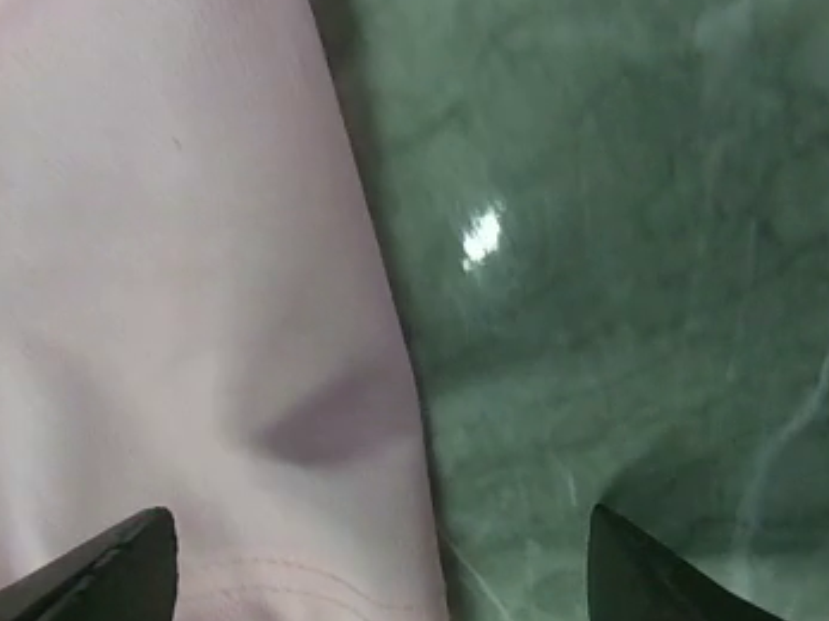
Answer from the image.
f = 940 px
So in this frame, is the sleeve at (96, 302) off to the right or the left of the gripper? Return JSON.
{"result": "left"}
Please state how far the pink cloth at (5, 263) has to travel left/right, up/down and forward/back, in directions relative to the camera, to get to the sleeve at (96, 302). Give it in millimeters. Positive means left and up and forward. Return JSON.
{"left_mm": -16, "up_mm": -7, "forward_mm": -1}
